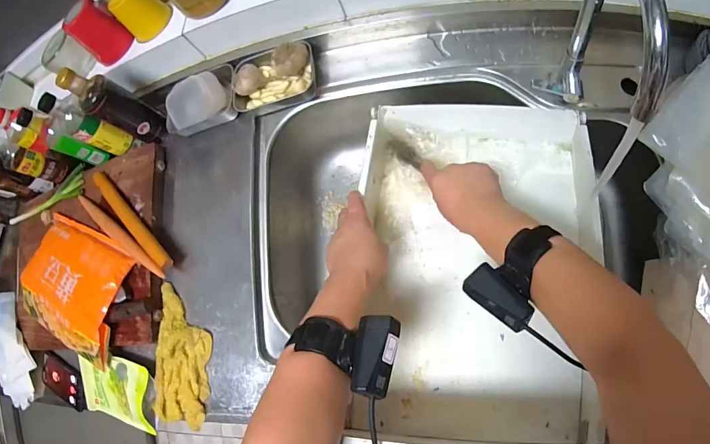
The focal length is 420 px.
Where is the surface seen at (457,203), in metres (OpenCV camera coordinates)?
(0.114, -0.022, 0.457)

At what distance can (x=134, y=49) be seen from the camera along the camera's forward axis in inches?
24.15

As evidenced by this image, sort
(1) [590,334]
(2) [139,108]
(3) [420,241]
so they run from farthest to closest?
(2) [139,108] > (3) [420,241] > (1) [590,334]

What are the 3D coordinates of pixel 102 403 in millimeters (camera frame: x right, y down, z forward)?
(-495, 314, 626)

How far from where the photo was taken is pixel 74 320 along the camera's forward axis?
1.922 feet

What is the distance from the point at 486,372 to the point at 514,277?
6.19 inches

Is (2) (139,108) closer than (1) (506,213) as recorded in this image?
No

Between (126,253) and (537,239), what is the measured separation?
0.605 meters

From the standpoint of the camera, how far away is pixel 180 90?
0.615 m

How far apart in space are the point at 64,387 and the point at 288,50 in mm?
777

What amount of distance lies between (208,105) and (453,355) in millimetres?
526

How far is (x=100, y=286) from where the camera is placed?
0.592 metres

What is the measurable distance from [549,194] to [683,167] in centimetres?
21.3

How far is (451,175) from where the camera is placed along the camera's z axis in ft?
1.557

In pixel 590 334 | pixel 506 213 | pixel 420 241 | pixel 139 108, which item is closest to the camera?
pixel 590 334

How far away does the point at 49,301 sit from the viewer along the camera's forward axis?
2.040ft

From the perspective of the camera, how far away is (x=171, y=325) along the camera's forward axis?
23.29 inches

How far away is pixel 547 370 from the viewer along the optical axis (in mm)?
436

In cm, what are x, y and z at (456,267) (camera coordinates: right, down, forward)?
(13.3, 5.9, 53.3)

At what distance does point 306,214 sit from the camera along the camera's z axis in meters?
0.763

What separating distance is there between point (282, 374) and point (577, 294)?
268 mm
